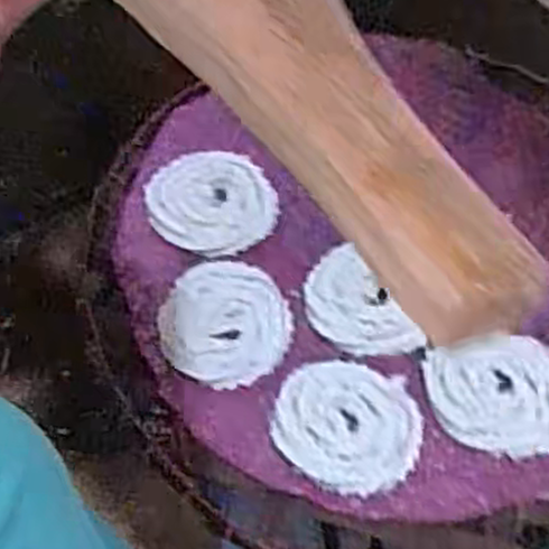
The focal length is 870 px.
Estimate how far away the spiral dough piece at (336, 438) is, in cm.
46.2
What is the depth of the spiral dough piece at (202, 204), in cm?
54.3
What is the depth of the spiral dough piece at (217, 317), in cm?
49.5
